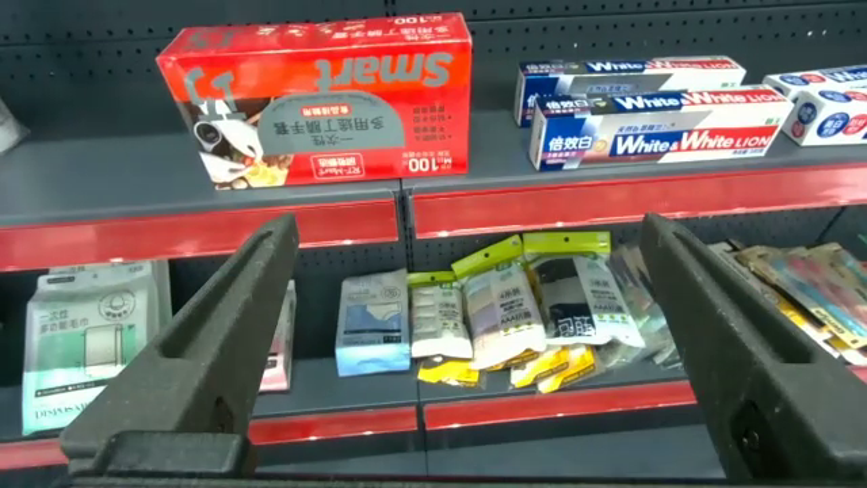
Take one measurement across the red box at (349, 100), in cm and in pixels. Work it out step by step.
True size ≈ 23.1 cm
Edge pixels: (182, 109), (468, 94)
Size in the image = √((468 − 182)² + (109 − 94)²) = 286 px
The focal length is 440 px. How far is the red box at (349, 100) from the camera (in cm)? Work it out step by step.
Distance = focal length × true size / size in the image = 440 × 23.1 / 286 = 35.5 cm
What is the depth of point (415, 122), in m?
0.38
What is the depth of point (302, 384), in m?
0.72
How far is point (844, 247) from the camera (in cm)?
93.3
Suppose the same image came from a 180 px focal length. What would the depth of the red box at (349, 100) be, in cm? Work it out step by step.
Distance = focal length × true size / size in the image = 180 × 23.1 / 286 = 14.5 cm
